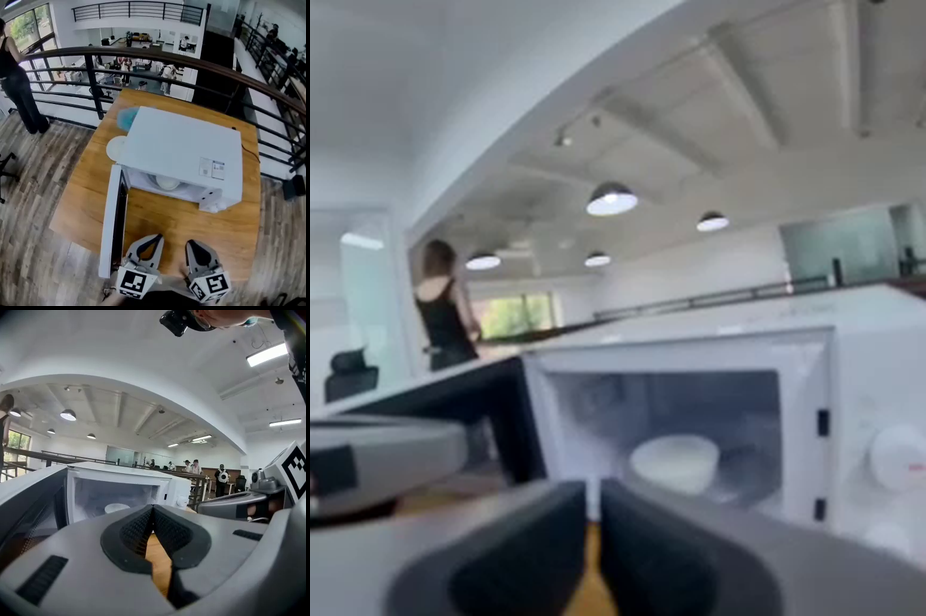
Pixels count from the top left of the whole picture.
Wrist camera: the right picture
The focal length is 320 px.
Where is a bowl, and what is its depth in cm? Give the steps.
Position in the image: (672, 462)
Opposite edges: (632, 453), (716, 470)
Apparent size = √((716 − 632)² + (470 − 453)²) = 86 px
True size ≈ 9.8 cm
Depth = focal length × true size ÷ apparent size = 320 × 9.8 ÷ 86 = 36.5 cm
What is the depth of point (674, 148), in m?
4.100
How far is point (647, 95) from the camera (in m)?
3.240
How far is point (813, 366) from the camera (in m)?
0.203
